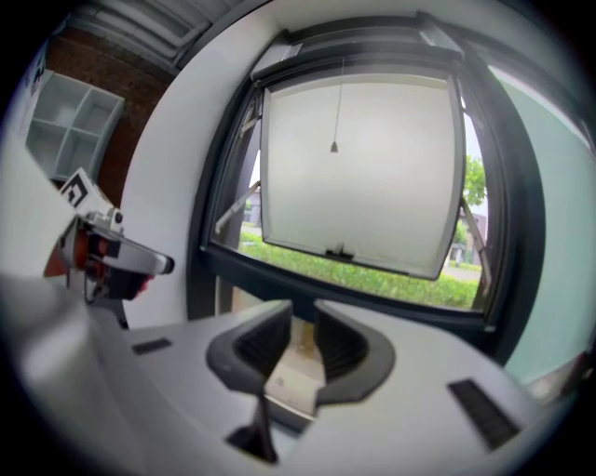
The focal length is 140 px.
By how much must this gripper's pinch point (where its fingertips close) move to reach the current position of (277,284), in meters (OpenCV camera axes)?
(-0.047, 0.062, 0.198)

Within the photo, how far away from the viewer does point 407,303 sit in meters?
0.210

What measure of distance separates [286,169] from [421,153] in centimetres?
53.8

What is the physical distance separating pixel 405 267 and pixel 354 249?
0.691 feet

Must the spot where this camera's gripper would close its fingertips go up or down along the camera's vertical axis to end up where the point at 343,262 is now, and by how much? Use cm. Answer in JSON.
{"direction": "down", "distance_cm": 6.3}

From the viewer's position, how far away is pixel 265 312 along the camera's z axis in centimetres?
8.3

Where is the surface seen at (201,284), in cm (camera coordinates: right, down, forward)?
(-39.9, 19.8, 47.1)

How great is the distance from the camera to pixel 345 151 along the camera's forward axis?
472 mm

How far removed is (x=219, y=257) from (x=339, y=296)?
35.8 cm

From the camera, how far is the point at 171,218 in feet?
1.219

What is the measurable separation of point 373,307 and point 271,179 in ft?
2.108

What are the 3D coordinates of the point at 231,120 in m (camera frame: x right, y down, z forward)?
(-0.286, -0.464, 0.439)

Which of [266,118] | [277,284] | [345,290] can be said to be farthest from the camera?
[266,118]

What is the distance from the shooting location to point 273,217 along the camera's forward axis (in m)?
0.697

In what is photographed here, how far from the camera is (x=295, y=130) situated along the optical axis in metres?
0.527

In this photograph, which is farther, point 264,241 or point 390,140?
point 264,241

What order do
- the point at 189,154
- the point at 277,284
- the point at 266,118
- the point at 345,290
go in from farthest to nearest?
the point at 266,118 → the point at 189,154 → the point at 277,284 → the point at 345,290

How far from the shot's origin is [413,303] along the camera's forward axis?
0.207 m

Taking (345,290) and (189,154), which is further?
(189,154)

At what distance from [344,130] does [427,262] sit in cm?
59.2

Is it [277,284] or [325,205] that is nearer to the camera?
[277,284]

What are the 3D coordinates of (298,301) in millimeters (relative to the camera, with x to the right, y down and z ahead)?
(-7, 147, 287)

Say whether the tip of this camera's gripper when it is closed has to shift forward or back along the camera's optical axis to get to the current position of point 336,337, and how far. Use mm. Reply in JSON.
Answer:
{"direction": "back", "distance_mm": 30}

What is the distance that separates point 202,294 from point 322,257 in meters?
0.530

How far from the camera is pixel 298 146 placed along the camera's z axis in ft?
1.781

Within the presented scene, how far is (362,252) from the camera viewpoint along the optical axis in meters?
0.529

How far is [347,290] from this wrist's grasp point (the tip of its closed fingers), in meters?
0.192
